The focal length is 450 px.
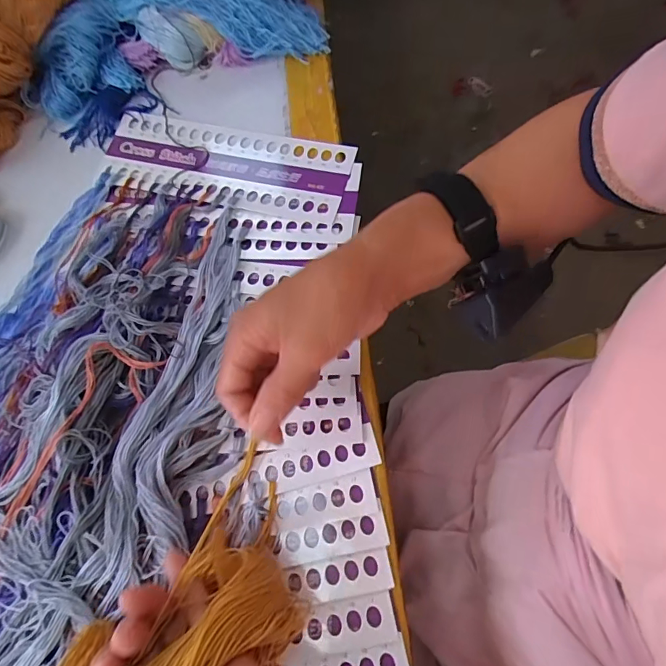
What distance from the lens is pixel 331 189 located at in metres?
0.400

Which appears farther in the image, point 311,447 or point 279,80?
point 279,80

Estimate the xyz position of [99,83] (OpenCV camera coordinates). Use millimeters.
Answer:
(-237, -254, 457)

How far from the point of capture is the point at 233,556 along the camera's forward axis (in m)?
0.275

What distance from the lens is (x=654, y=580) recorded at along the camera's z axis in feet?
0.623

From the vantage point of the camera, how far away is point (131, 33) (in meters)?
0.455

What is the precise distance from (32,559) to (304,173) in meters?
0.363

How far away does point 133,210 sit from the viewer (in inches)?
16.49

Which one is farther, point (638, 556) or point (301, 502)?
point (301, 502)

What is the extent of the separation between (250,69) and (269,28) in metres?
0.043

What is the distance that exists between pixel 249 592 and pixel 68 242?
34.7 cm

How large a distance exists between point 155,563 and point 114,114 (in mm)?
419

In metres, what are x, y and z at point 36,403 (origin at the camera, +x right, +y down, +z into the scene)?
(-0.229, 0.054, 0.347)

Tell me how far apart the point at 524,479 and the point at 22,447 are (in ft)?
1.261

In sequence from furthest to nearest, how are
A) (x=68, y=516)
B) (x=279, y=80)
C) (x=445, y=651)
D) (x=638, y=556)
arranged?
(x=279, y=80), (x=445, y=651), (x=68, y=516), (x=638, y=556)

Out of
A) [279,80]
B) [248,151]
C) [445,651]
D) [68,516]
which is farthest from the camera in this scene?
[279,80]

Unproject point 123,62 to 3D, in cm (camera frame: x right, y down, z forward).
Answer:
(-21.3, -27.6, 45.9)

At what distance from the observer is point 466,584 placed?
14.29 inches

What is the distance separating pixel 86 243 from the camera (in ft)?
1.308

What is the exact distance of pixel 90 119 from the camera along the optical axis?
45.7 cm

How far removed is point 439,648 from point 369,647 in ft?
0.341

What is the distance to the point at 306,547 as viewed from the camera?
314mm

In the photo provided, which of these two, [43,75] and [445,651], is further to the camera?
[43,75]
